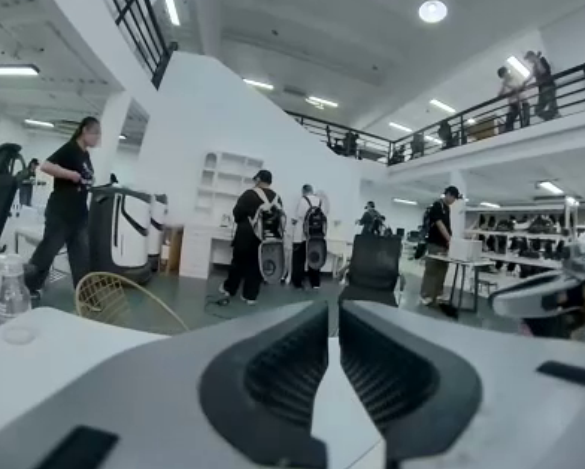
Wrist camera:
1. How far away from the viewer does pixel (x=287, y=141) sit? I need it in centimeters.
377.3 cm.
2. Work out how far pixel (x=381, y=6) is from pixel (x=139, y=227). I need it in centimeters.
640.0 cm.
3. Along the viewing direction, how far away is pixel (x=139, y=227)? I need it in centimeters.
251.1 cm.
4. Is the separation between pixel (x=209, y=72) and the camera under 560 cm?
Yes.
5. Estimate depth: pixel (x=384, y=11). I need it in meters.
3.322 m.
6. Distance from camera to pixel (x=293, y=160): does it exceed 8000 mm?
No.
